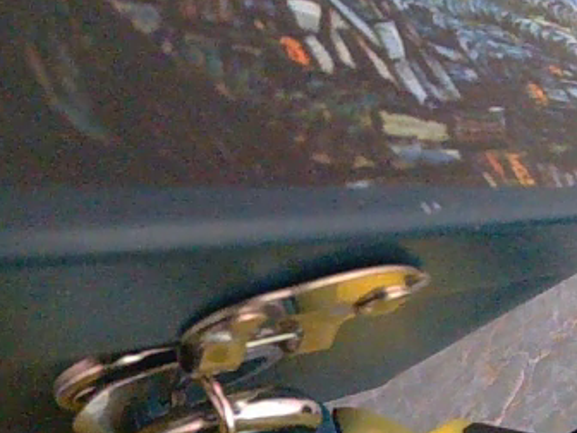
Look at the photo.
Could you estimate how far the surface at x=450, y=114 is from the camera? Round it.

about 3 inches

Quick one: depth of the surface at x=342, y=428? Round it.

about 3 inches

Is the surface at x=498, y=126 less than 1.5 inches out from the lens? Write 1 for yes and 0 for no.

0

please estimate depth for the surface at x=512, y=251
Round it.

about 3 inches

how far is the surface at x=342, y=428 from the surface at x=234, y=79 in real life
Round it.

about 2 inches

